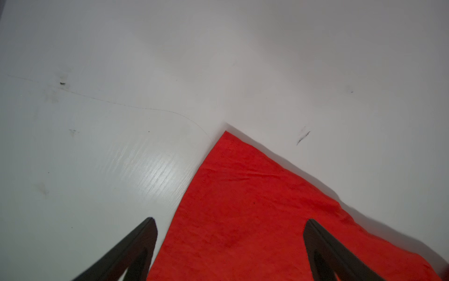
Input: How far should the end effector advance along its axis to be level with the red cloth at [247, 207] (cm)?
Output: approx. 7.1 centimetres
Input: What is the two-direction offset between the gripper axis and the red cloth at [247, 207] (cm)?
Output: 2.5 centimetres right and 6.5 centimetres down
